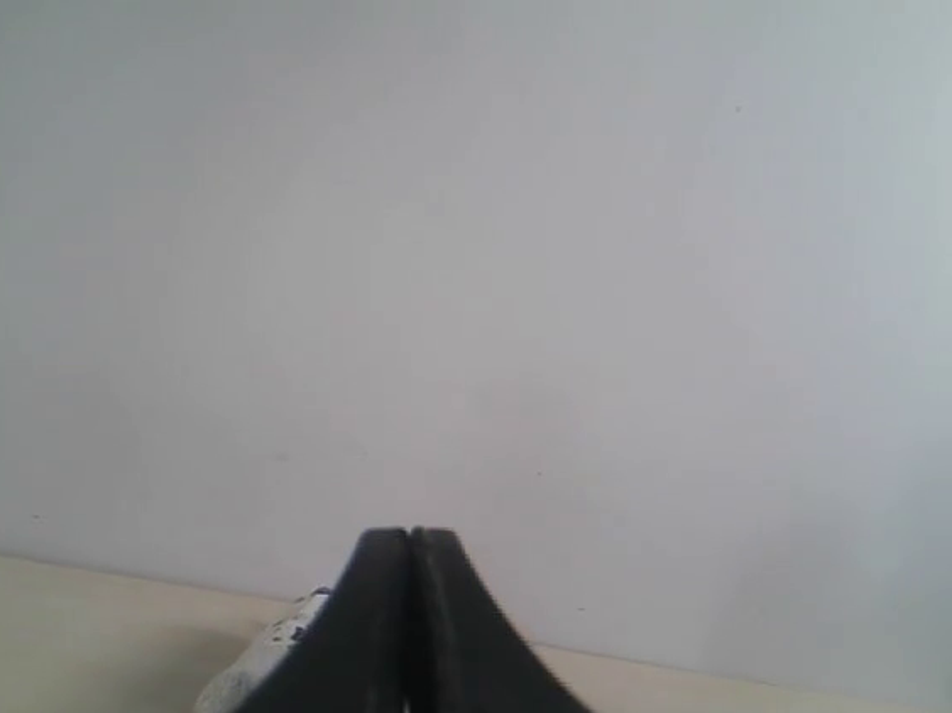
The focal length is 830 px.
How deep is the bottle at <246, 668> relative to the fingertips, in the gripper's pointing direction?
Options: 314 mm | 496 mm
314 mm

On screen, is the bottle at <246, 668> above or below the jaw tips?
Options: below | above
below

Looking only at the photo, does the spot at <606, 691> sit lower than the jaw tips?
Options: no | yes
yes

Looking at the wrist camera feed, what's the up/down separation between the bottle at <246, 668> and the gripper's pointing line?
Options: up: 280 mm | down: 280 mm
down: 280 mm

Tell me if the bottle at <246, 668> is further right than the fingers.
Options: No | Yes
No

